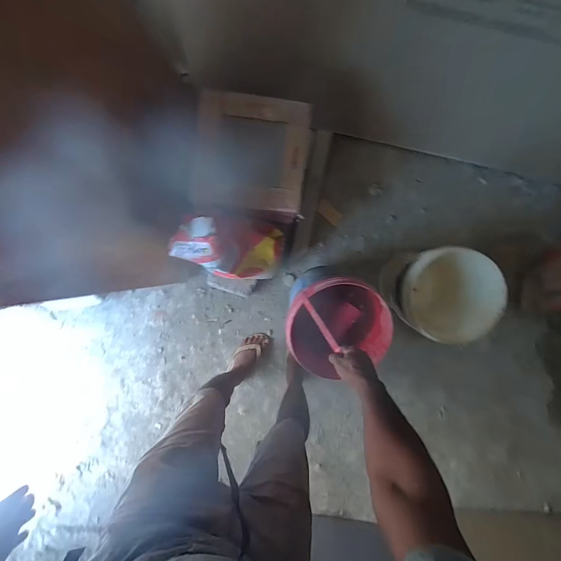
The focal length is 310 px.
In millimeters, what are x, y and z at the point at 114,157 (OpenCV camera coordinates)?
(-387, -287, 708)

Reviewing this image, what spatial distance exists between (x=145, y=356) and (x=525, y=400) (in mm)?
1655

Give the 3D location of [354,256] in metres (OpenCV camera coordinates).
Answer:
(0.312, -0.104, 1.288)

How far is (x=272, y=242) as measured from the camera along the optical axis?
3.074ft

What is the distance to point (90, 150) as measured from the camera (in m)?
0.66

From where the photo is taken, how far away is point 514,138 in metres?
1.15

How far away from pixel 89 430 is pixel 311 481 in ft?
3.13

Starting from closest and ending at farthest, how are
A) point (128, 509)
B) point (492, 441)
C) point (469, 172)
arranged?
point (128, 509)
point (469, 172)
point (492, 441)

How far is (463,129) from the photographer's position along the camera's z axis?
45.41 inches

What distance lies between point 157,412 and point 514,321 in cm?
154.0

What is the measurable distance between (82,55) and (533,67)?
51.17 inches

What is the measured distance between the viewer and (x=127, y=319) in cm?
125.1

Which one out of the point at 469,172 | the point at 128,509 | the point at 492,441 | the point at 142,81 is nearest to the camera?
the point at 128,509

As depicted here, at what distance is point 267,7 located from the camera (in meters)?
0.74

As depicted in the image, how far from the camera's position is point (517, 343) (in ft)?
4.28

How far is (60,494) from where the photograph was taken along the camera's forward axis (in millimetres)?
1272

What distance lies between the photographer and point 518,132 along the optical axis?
112.9 cm

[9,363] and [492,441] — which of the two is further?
[492,441]

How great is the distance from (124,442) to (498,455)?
1.66m

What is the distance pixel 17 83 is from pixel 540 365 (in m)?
1.91

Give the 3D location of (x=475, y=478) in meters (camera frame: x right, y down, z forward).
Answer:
(0.891, 0.902, 1.422)
